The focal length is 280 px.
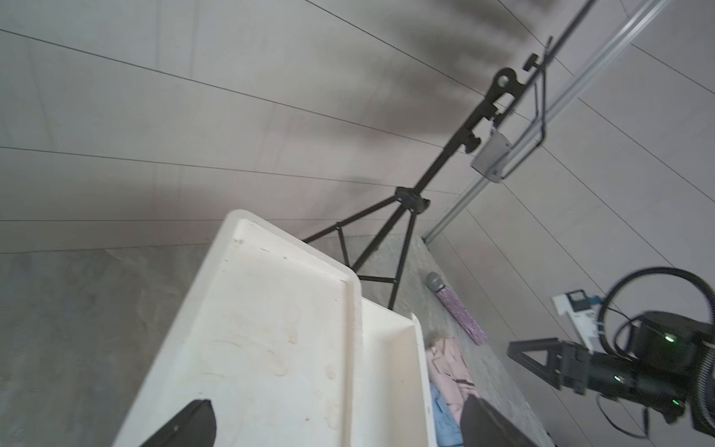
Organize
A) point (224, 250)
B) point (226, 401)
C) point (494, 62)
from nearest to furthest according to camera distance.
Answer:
point (226, 401) < point (224, 250) < point (494, 62)

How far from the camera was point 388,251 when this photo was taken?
2.942 ft

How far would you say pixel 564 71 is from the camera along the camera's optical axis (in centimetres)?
73.5

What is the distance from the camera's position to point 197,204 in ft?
1.71

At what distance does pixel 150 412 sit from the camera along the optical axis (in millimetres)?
178

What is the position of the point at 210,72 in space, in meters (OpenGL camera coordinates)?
(-0.201, 0.190, -0.388)

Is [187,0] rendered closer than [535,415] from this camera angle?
Yes

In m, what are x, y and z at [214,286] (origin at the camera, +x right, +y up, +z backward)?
(-0.148, -0.061, -0.279)

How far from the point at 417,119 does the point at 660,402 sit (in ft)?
1.89

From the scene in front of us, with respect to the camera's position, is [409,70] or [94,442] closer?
[94,442]

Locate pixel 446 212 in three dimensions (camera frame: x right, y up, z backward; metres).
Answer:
(0.313, 0.031, -1.038)

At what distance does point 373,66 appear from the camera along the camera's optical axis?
490 mm

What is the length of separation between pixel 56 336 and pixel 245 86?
43.4cm

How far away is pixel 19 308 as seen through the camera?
0.37 m

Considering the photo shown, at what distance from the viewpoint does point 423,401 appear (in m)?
0.36

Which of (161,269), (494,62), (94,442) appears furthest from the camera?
(494,62)

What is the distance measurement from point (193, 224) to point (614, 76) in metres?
1.00

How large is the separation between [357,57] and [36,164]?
0.47 m

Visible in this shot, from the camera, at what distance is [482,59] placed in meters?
0.58

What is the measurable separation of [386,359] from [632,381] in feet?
1.15

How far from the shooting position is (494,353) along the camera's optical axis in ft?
3.02

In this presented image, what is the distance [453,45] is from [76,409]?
2.524 ft

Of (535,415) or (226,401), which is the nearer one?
(226,401)
